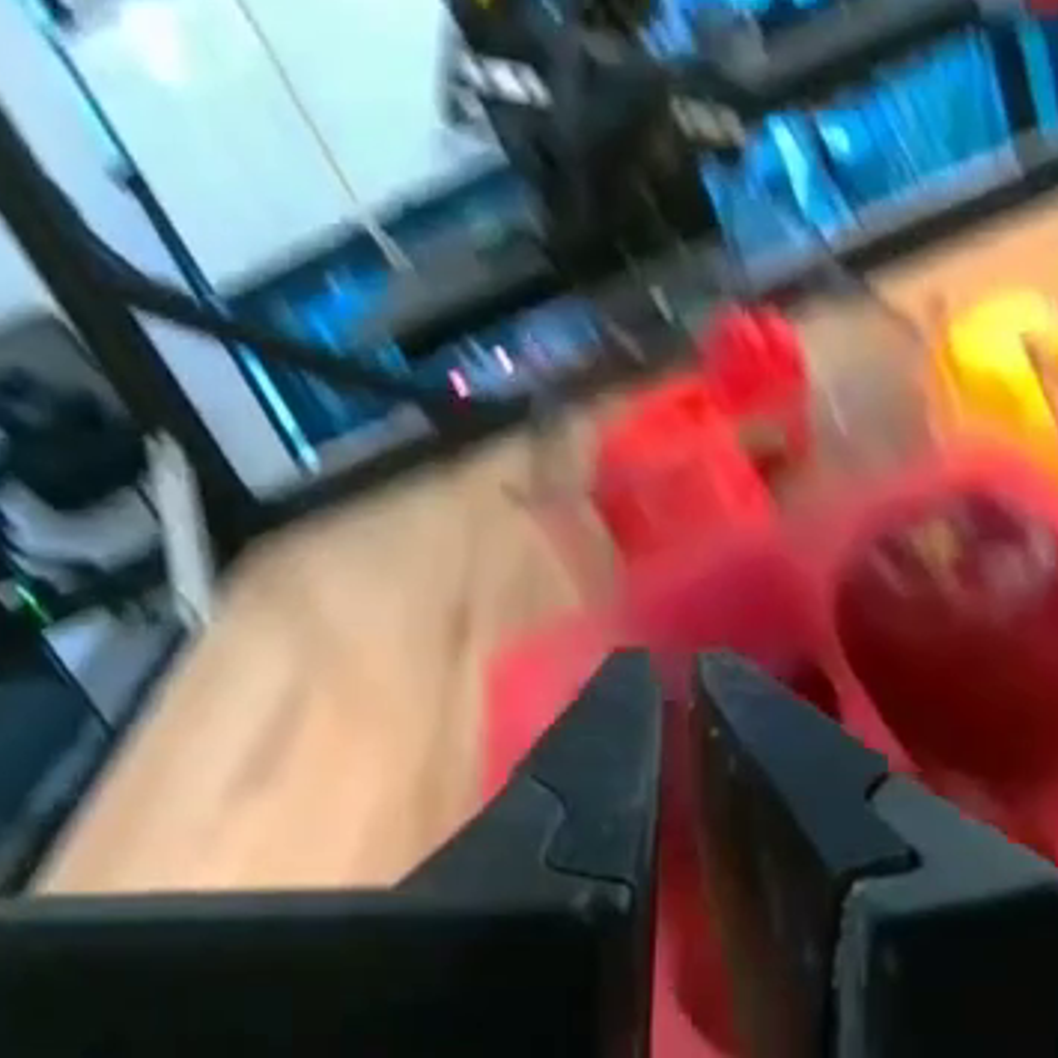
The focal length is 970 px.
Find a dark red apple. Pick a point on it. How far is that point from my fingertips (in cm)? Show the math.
Where the fingertips would meet: at (692, 688), depth ≈ 10.9 cm
Dark red apple: at (967, 600), depth ≈ 24.6 cm
Ahead = object depth - fingertip depth = 24.6 - 10.9 = 13.7 cm
Right of the fingertips ≈ 8.3 cm
Down from the fingertips ≈ 0.1 cm
Distance = √(ahead² + right² + down²) = √(13.7² + 8.3² + 0.1²) = 16.0 cm
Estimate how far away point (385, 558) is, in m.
0.647
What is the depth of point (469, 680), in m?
0.464
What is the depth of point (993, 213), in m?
0.707
